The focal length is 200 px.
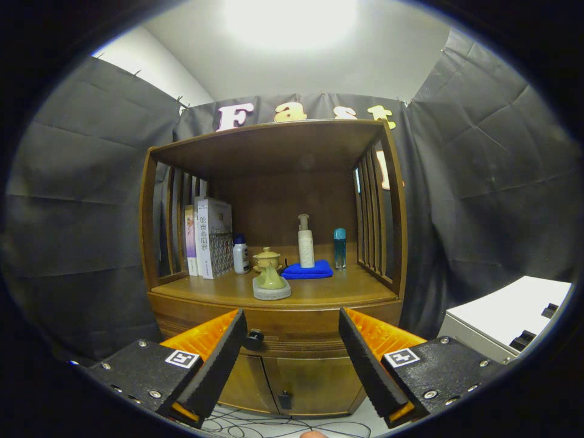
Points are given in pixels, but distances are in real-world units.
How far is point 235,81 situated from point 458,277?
3.539 meters

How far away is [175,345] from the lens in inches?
2.96

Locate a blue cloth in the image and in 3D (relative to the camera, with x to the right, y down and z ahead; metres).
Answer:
(308, 271), at (0.043, 0.157, 0.508)

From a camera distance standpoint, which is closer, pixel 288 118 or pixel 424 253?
pixel 424 253

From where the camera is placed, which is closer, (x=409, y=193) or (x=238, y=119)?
(x=409, y=193)

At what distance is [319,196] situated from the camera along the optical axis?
0.684 m

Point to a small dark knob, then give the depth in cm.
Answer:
(255,337), 27.9 cm

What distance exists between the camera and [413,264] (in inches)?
42.97

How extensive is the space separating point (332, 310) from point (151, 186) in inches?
19.40

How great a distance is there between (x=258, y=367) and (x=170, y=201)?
51.0 centimetres

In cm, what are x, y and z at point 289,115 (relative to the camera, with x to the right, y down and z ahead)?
(-2.3, -95.9, 140.4)

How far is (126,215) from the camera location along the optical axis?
2.552ft

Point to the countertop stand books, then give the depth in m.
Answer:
(210, 237), 0.508 m

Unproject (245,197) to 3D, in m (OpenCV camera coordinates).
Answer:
(-0.169, -0.091, 0.709)

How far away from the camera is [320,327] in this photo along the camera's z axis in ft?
0.978

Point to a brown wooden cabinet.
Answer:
(274, 243)

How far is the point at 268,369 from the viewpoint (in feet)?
0.965

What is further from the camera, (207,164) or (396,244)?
(207,164)

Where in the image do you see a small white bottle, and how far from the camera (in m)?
(241,255), 0.559 m

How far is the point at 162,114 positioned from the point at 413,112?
1932mm

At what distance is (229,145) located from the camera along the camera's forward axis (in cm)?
42.8

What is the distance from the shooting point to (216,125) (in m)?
1.367

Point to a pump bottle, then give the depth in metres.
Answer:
(305, 243), 0.589 metres
